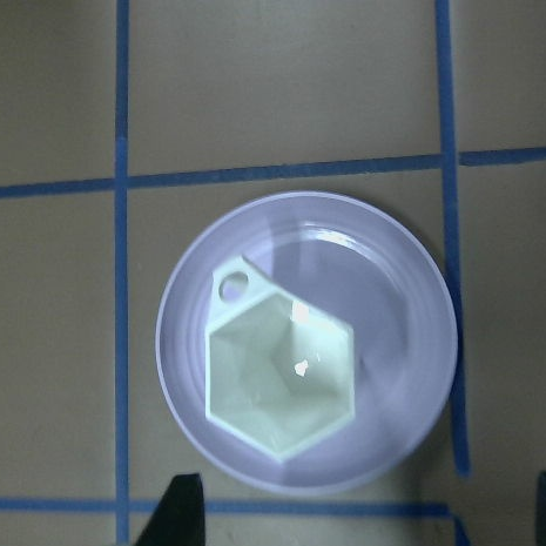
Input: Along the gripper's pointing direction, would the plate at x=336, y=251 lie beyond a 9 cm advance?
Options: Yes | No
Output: Yes
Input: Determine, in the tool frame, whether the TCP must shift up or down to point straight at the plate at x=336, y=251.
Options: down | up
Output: up
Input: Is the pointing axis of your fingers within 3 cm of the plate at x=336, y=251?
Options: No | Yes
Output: No
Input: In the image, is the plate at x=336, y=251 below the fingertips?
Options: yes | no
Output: no
